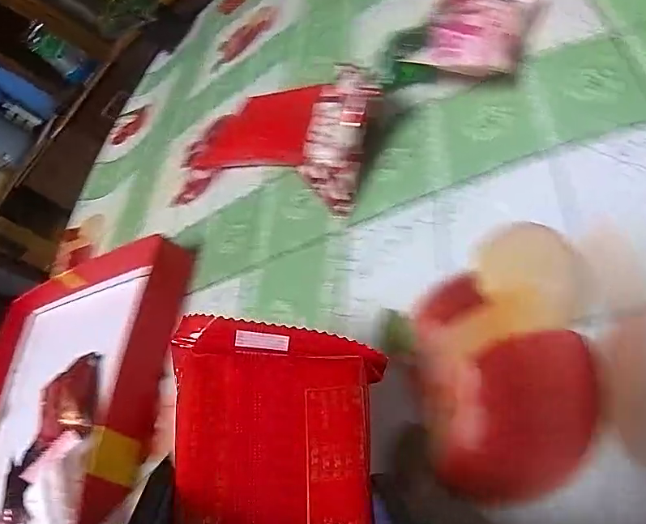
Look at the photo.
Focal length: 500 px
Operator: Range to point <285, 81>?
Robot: 342 millimeters
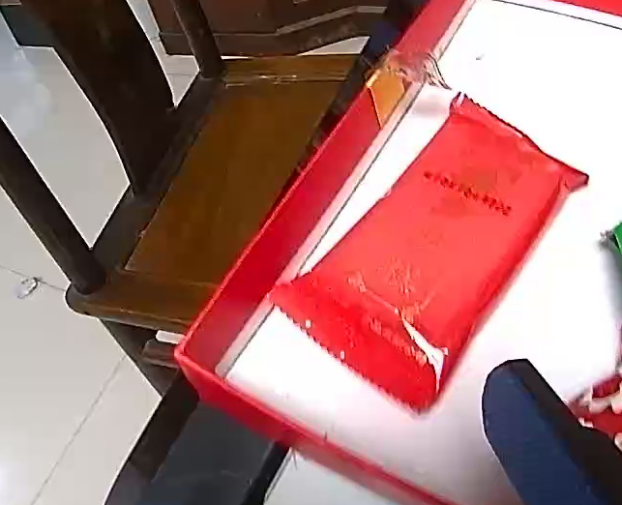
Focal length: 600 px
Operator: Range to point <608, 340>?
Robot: 170 millimeters
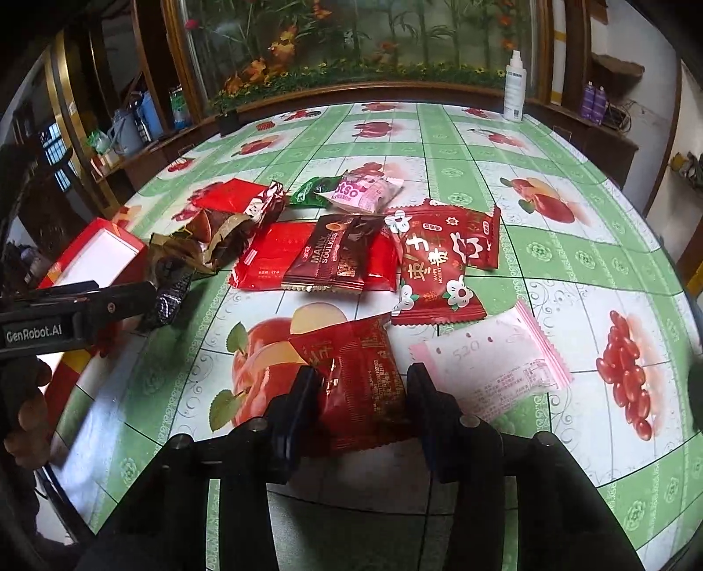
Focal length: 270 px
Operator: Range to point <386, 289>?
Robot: 157 millimeters
